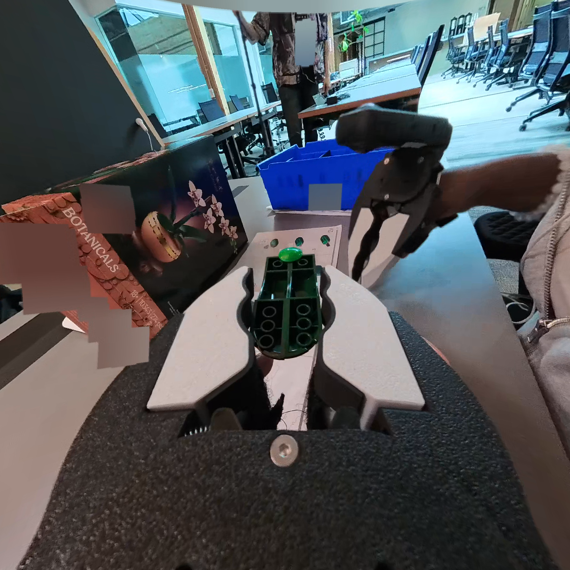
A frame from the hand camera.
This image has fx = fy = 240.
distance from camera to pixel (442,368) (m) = 0.07
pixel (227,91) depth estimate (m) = 4.81
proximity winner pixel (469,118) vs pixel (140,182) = pixel (140,182)
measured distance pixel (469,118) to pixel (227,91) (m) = 4.31
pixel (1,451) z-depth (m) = 0.24
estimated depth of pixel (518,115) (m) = 3.02
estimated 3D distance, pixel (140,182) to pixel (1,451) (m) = 0.31
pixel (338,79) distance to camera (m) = 4.35
